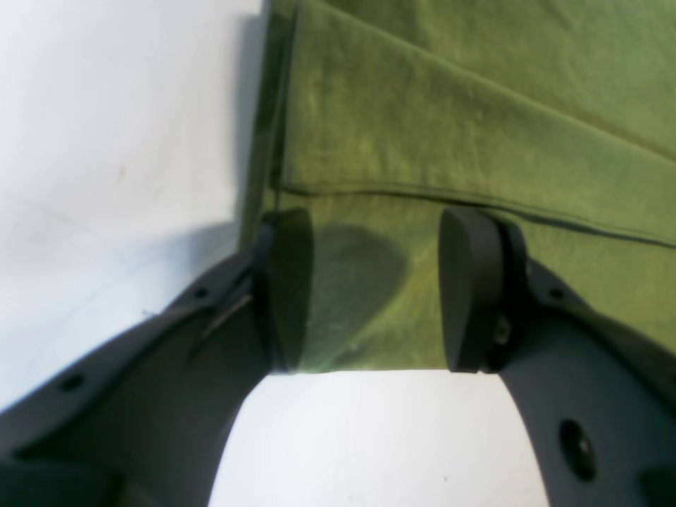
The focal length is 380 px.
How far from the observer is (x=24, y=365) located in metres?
0.101

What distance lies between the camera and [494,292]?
0.079m

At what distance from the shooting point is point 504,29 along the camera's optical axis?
5.59 inches

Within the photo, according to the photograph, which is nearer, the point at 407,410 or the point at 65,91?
the point at 65,91

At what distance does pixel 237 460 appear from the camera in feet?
0.387

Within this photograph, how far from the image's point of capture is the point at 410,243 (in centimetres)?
12.6

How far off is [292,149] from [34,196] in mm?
63

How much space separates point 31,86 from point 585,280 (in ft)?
0.660

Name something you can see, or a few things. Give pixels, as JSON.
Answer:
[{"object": "flat cloth", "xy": [527, 141]}]

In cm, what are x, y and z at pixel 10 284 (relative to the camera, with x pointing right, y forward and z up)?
(-7.7, 10.0, -0.7)

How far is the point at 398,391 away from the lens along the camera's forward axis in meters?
0.132

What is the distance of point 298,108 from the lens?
116 mm

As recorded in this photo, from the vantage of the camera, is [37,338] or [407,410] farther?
[407,410]

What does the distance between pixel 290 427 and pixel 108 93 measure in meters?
0.106

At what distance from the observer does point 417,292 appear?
0.417 feet

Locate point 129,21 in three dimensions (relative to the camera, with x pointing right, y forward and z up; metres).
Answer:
(-0.053, 0.105, 0.060)

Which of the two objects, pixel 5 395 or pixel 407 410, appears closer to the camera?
pixel 5 395

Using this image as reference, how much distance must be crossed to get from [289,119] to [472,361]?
84 mm
